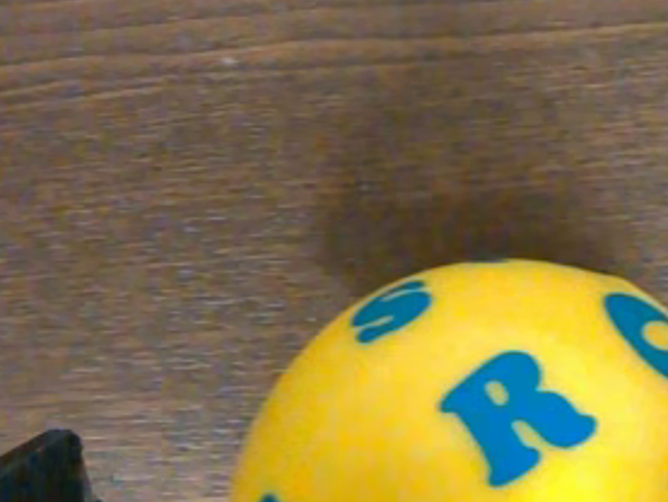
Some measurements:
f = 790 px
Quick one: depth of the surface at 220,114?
5.8 inches
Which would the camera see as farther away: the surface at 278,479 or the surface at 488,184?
The surface at 488,184
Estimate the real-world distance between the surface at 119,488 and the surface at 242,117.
2.7 inches
